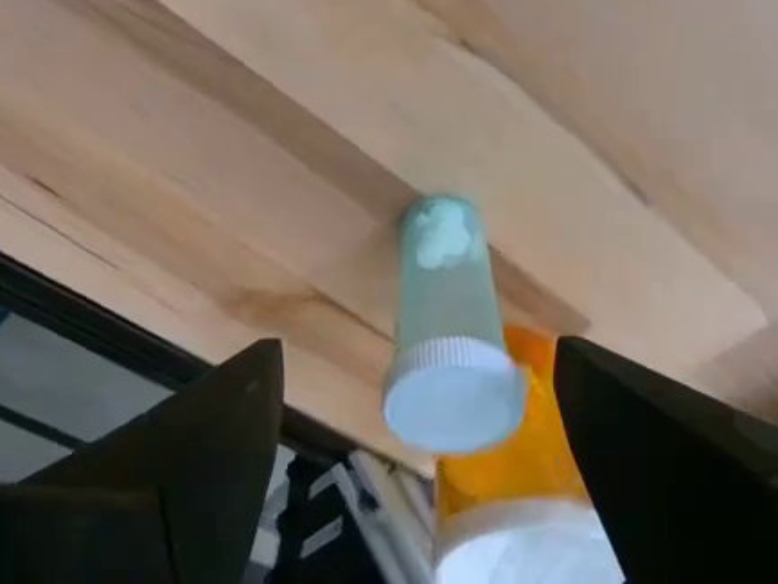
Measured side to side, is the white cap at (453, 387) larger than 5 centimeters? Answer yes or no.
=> No.
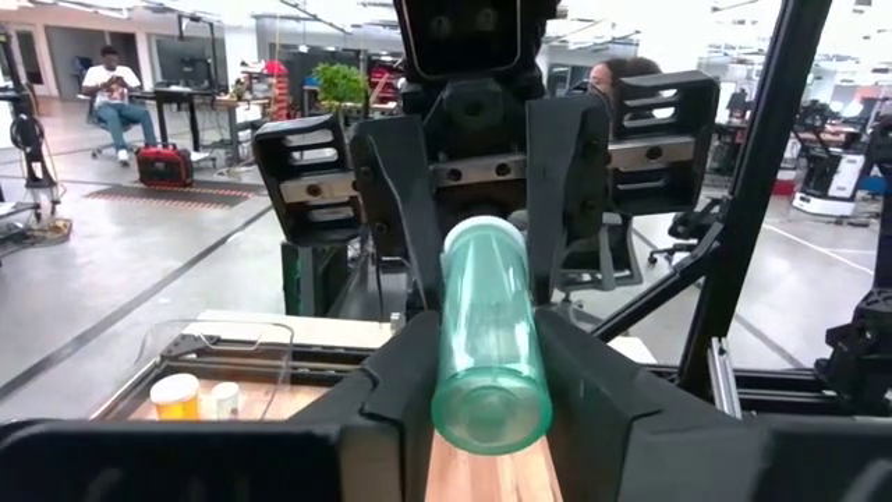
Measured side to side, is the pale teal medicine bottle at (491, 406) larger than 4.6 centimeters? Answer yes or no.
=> No.
